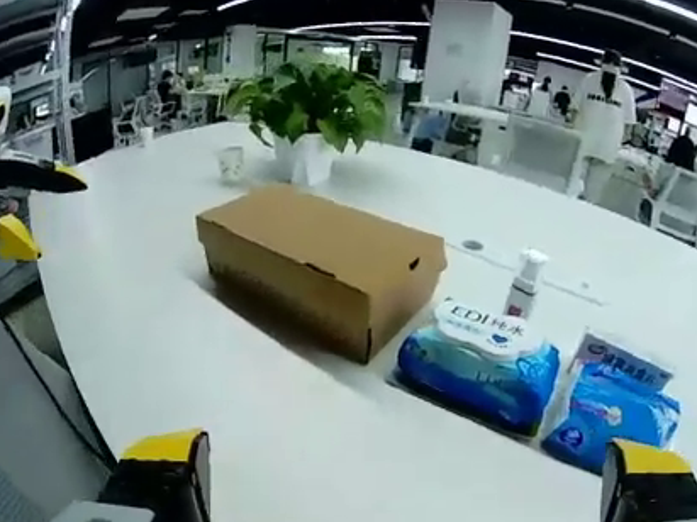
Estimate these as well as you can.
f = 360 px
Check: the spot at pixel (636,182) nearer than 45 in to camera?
No.

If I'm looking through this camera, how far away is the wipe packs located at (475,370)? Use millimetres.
291 mm.

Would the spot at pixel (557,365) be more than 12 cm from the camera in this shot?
Yes.

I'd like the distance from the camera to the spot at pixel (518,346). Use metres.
0.284 m.

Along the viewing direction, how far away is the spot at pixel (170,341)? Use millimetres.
377 mm.

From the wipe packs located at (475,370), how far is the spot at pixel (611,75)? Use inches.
110.4 in.

